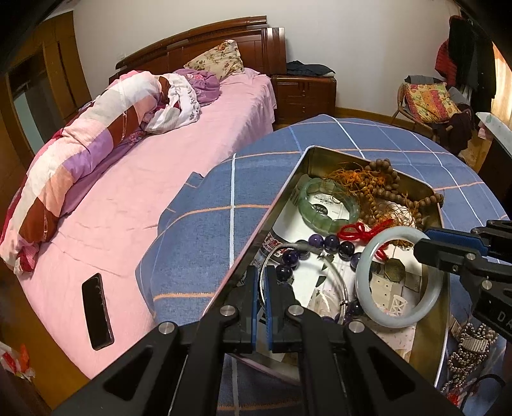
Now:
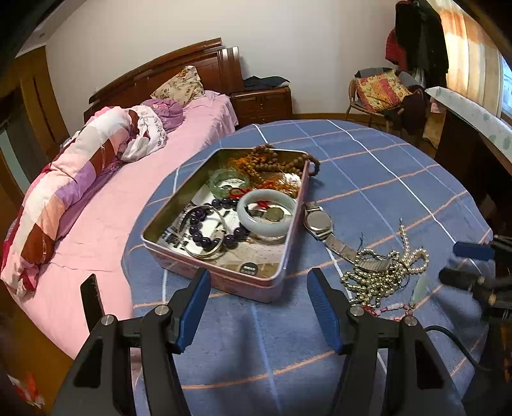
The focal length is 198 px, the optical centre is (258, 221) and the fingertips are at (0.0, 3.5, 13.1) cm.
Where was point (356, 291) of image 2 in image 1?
[455, 373]
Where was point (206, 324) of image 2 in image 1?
out of view
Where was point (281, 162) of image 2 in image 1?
[403, 193]
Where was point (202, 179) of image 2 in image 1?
[288, 191]
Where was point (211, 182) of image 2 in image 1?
[302, 198]
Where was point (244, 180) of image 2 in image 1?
[346, 204]
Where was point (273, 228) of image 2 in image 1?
[417, 311]
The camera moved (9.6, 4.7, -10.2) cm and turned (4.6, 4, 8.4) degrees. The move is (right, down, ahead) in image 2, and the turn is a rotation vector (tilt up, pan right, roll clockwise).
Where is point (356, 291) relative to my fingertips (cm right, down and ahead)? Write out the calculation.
In image 1: (455, 373)
Lens distortion: too large to triangulate
Depth by eye ~ 16.6 cm
Right of the camera ~ 9.6 cm
Down from the camera ~ 6.8 cm
Offset = (right, down, depth) - fingertips = (9.6, 6.8, 16.6) - (0.0, 3.5, 13.1) = (9.6, 3.3, 3.5) cm
Between the fingers? no
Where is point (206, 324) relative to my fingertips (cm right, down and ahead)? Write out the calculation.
In image 1: out of view, so can't triangulate
Depth by eye ~ 15.9 cm
Right of the camera ~ -4.8 cm
Down from the camera ~ 9.5 cm
Offset = (right, down, depth) - fingertips = (-4.8, 9.5, 15.9) - (0.0, 3.5, 13.1) = (-4.8, 6.0, 2.8) cm
Between the fingers? no
